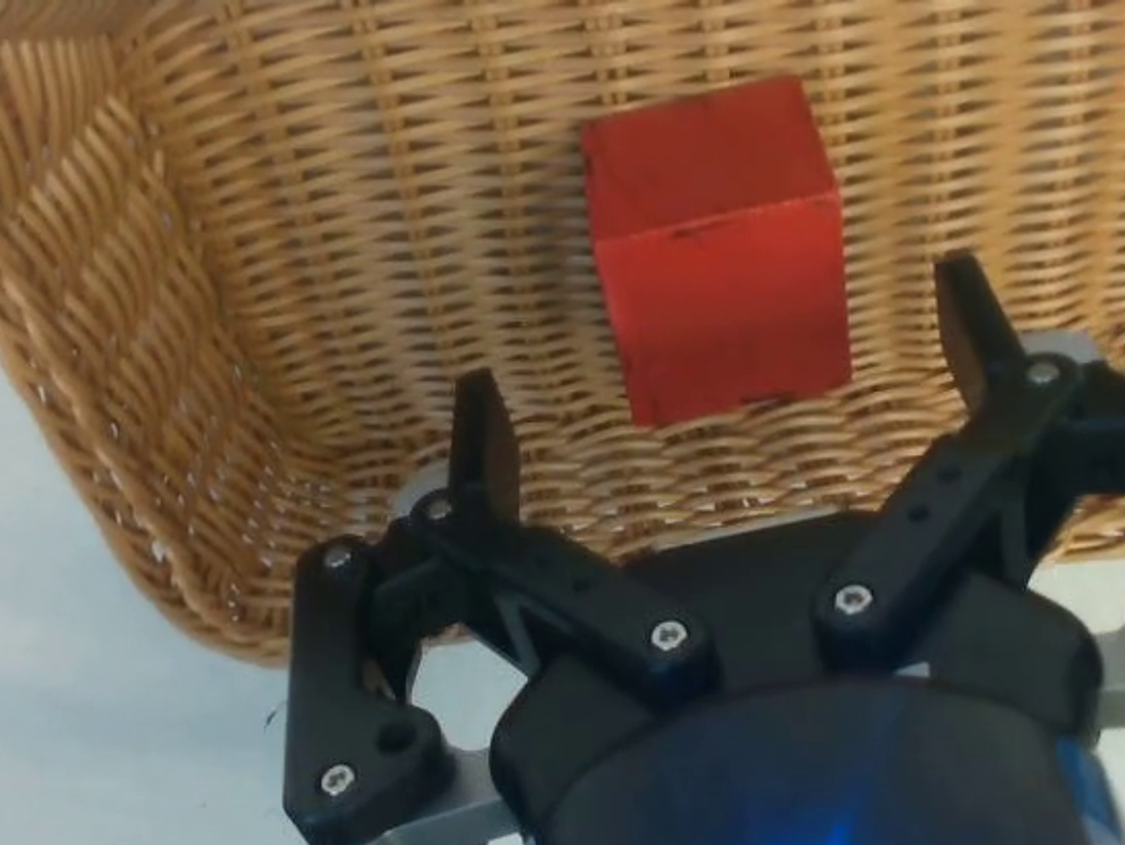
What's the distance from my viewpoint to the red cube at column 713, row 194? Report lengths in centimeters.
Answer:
25.2 centimeters
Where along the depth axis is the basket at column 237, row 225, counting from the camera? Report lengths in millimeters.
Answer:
300 millimeters
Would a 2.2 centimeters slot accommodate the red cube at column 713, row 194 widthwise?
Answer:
no
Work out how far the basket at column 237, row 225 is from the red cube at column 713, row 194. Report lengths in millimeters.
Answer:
118 millimeters
